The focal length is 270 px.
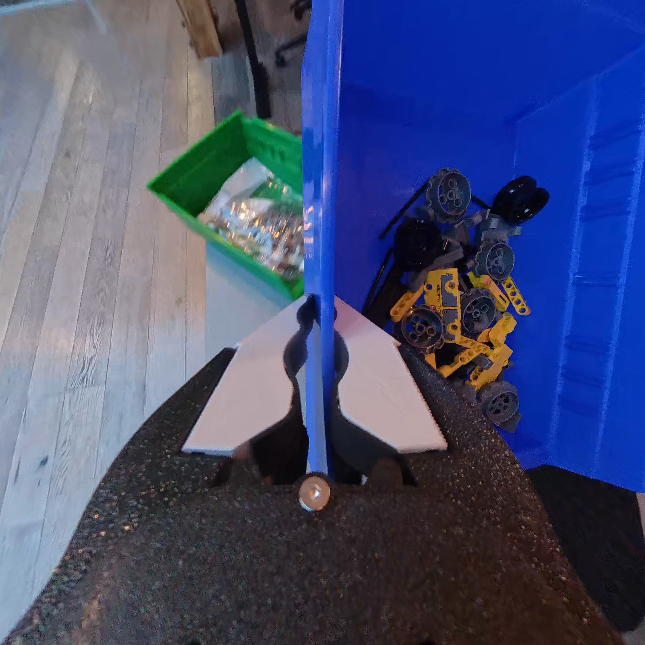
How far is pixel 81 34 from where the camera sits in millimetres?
2176

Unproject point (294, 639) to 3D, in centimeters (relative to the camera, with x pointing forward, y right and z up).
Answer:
(3.7, -0.4, -4.3)

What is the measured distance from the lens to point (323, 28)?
0.317ft

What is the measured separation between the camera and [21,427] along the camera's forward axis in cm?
107.5

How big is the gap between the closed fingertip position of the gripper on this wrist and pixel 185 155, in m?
0.450

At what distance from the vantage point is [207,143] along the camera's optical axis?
45.6 centimetres

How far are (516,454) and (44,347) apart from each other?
1694 mm

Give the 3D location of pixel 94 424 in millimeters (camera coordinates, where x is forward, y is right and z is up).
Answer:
(1064, -897, -402)

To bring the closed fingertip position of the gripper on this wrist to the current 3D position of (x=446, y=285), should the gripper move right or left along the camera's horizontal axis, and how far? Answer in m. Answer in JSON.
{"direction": "right", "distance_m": 0.088}

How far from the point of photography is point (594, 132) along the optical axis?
17.7 centimetres

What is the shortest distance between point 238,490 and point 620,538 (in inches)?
18.26

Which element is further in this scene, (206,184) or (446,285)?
(206,184)

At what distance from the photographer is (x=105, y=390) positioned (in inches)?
43.68

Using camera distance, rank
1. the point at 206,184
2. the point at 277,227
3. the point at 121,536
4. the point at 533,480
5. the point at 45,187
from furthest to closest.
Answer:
the point at 45,187 > the point at 206,184 > the point at 277,227 > the point at 533,480 > the point at 121,536

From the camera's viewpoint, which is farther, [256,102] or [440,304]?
[256,102]

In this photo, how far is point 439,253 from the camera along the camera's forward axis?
19.5cm

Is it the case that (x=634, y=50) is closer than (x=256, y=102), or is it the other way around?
(x=634, y=50)

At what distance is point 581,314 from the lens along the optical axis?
193mm

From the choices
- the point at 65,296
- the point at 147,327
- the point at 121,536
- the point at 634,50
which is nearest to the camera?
the point at 121,536

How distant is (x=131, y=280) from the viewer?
129.6 centimetres

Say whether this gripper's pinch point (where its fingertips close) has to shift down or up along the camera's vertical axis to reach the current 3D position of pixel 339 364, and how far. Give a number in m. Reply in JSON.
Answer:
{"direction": "down", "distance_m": 0.031}

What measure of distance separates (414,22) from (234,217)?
1.266 feet

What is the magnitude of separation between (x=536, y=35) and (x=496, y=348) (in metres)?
0.194

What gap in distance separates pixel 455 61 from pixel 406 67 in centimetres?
3.0

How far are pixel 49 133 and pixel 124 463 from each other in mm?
2696

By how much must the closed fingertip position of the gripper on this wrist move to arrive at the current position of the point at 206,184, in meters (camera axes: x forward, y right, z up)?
(0.340, -0.211, 0.236)

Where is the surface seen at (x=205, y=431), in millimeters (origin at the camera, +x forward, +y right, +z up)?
(68, -29, -27)
